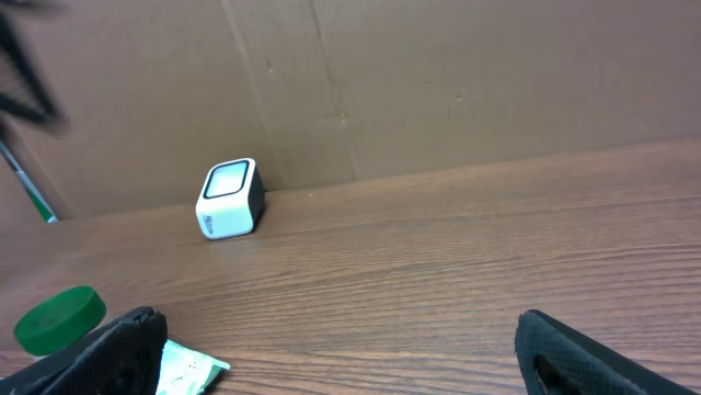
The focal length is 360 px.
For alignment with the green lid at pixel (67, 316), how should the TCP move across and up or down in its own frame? Left: 25.5 centimetres and down: 16.1 centimetres
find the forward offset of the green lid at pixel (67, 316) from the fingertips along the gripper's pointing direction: Around 17.2 centimetres
